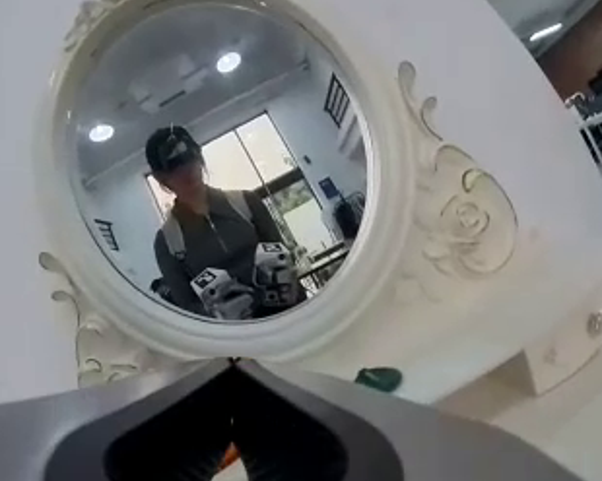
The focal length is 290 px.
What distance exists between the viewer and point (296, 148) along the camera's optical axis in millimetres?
411

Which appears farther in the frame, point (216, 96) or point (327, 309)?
point (216, 96)

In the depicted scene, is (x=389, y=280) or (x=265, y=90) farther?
(x=265, y=90)

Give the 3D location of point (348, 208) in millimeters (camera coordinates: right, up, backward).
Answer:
(64, 43, -397)

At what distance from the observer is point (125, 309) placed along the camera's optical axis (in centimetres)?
33.2

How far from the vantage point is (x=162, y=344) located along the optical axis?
33.3 centimetres

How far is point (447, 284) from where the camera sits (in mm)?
374

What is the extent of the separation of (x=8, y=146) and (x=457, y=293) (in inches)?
30.51

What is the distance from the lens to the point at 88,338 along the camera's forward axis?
33.2 cm

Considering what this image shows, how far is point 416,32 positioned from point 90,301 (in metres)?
0.644

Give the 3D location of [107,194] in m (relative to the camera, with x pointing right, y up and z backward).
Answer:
(-0.291, 0.069, -0.379)

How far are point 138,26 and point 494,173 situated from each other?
62.1cm

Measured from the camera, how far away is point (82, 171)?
0.373m

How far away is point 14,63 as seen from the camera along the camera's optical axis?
0.374 metres

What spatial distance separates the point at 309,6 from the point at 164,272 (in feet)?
1.481

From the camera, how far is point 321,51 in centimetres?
40.4

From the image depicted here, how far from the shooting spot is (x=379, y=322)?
0.366 metres

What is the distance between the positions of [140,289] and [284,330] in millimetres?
208

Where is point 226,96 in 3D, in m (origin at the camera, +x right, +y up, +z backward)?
(-0.110, 0.225, -0.411)

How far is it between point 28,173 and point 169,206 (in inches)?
10.72
